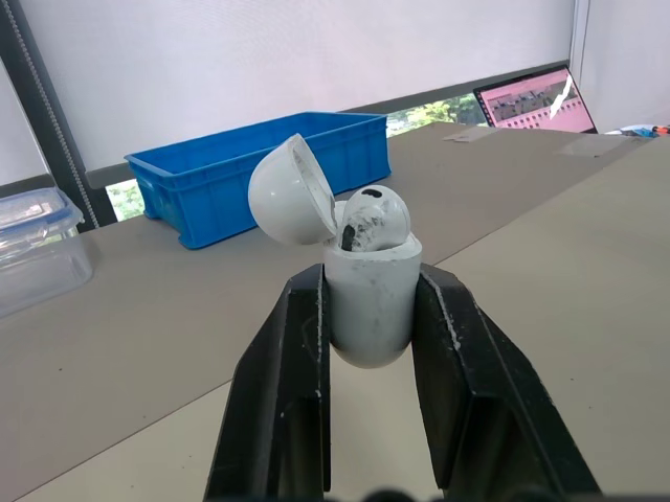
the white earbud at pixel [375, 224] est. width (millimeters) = 13
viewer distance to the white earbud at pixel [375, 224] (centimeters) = 8
